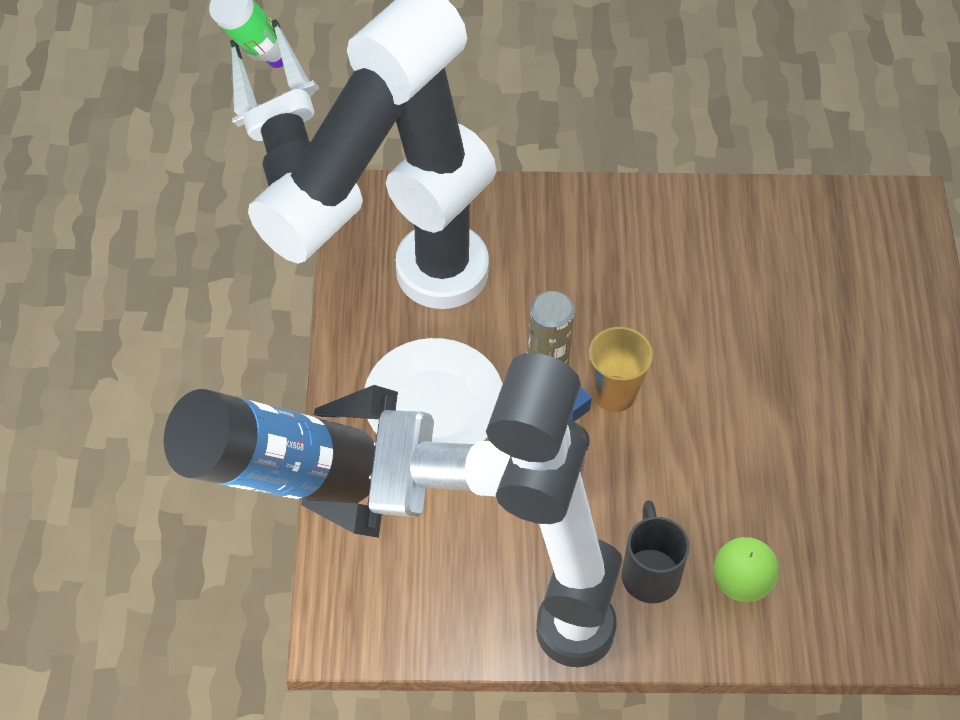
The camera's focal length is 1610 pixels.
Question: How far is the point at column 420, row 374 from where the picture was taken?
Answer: 6.6ft

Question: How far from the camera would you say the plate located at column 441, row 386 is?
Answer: 6.6ft

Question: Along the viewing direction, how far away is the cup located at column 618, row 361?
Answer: 6.6ft

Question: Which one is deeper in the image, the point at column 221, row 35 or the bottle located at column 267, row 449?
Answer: The point at column 221, row 35

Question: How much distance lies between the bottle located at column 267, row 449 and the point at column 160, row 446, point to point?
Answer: 3.9ft

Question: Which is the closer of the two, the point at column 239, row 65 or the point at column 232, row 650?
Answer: The point at column 239, row 65

